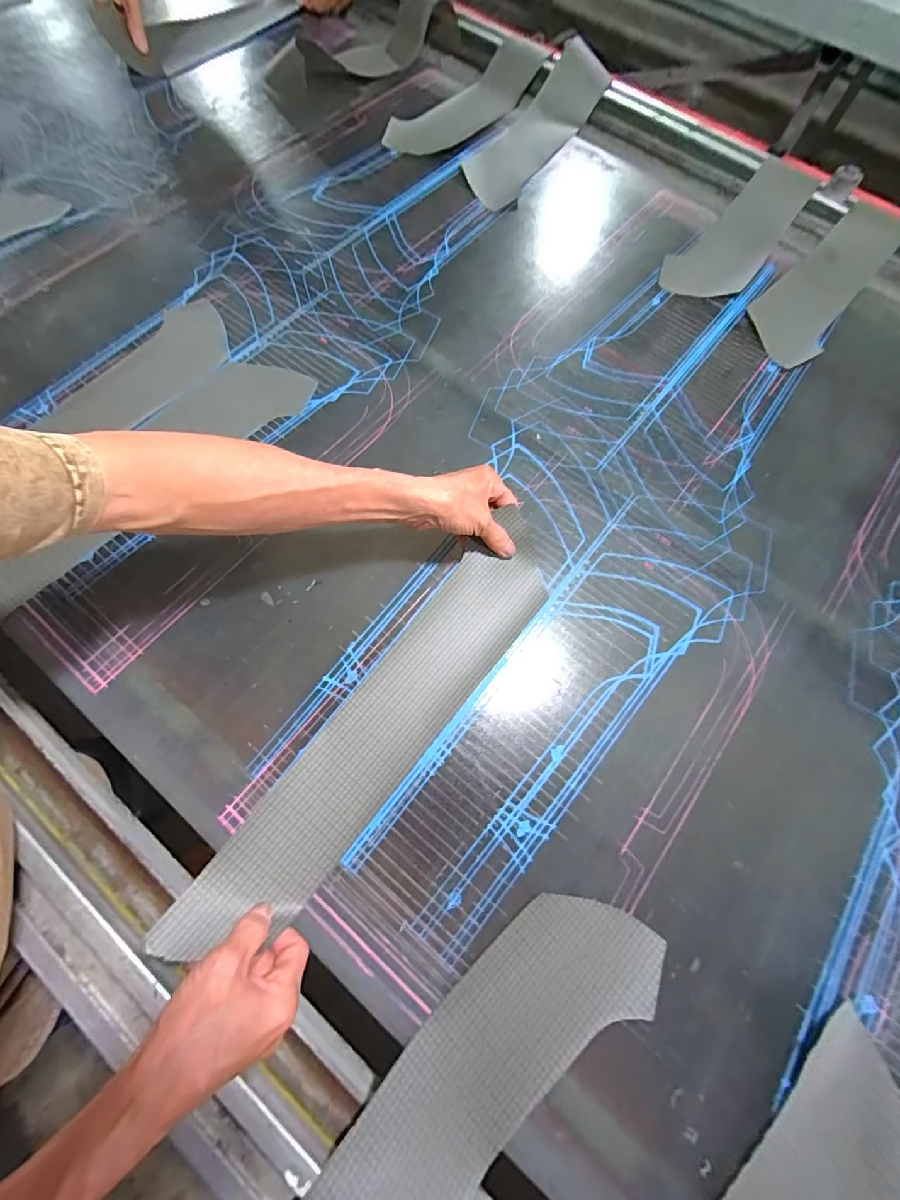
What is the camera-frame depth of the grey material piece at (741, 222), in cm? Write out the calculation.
Opposite edges: (681, 296), (807, 172)
Physical size across the view: about 25.9 cm
Apparent size = sqrt((807 - 681)^2 + (296 - 172)^2) = 177 px
Focal length: about 430 px
Depth = focal length * physical size / apparent size = 430 * 25.9 / 177 = 62.9 cm
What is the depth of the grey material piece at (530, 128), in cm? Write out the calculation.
Opposite edges: (597, 57), (476, 197)
Physical size across the view: about 29.4 cm
Apparent size = sqrt((597 - 476)^2 + (197 - 57)^2) = 185 px
Depth = focal length * physical size / apparent size = 430 * 29.4 / 185 = 68.3 cm
